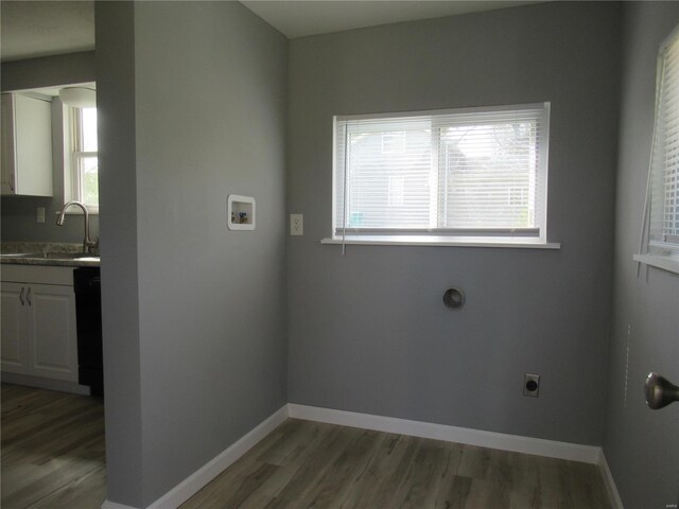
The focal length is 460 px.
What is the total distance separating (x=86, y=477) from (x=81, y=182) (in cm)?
256

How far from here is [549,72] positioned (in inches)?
92.2

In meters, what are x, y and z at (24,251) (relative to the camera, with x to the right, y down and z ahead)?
(-2.71, -0.02, 3.95)

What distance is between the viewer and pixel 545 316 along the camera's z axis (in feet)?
7.92

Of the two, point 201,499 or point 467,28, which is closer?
point 201,499

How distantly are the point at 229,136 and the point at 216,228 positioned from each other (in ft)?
1.56

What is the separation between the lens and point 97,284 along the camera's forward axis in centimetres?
299

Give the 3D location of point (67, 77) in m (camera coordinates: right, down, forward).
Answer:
(-2.05, -1.33, 3.46)

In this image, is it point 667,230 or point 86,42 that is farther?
point 86,42

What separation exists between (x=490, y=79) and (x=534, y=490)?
6.75 ft

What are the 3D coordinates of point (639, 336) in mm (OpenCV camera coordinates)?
(1118, 307, 1711)

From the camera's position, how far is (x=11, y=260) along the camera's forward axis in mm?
3203

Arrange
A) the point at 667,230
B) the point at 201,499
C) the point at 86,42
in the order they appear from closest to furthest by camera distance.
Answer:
1. the point at 667,230
2. the point at 201,499
3. the point at 86,42

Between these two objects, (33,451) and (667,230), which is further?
(33,451)

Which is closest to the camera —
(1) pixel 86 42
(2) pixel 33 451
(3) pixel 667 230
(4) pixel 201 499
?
(3) pixel 667 230

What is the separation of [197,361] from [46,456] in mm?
1056

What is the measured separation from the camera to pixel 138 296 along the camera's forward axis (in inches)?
68.9

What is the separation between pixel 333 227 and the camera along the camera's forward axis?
280 centimetres

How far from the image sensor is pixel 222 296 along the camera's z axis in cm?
227

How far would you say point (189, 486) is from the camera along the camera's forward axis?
2.04 metres

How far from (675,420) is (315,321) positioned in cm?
192

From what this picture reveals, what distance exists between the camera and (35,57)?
11.6 ft

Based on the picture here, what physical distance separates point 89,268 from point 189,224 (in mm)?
1434
